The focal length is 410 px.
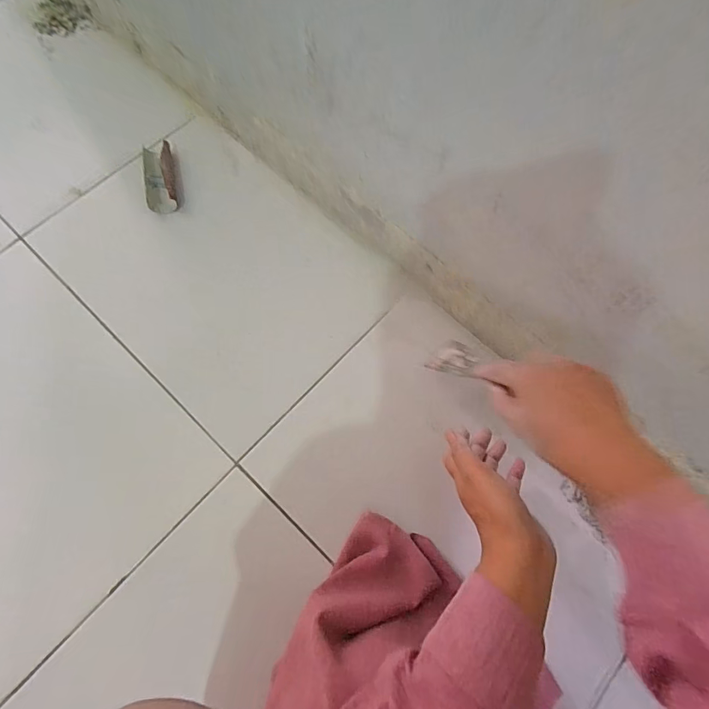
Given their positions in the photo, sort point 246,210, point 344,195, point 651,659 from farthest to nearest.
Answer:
point 246,210
point 344,195
point 651,659

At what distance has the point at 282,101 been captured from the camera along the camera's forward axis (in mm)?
428

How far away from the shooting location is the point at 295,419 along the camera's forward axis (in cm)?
45.3

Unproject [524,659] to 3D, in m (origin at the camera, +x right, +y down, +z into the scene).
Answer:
(0.109, 0.195, 0.261)

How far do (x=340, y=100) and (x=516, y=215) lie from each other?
18.8cm

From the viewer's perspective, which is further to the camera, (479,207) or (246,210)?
(246,210)

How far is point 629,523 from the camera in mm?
247

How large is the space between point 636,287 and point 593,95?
0.130 m

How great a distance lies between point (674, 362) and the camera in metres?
0.300

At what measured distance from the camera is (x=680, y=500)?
0.236 m

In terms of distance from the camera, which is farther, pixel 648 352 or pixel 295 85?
pixel 295 85

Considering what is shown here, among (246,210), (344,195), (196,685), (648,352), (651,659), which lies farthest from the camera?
(246,210)

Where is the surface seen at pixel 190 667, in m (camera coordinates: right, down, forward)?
(-0.155, 0.295, 0.386)

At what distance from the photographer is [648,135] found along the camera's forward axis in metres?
0.207

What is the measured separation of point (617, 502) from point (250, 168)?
551mm

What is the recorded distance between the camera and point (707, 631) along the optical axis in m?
0.210

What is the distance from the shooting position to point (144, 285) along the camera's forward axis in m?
0.506

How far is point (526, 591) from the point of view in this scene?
27.4cm

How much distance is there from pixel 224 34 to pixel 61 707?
680mm

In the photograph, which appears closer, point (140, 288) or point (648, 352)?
point (648, 352)

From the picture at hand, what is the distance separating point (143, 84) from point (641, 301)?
2.456 feet

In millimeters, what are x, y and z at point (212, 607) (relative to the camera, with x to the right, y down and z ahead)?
(-138, 247, 399)

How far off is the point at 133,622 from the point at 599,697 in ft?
1.466
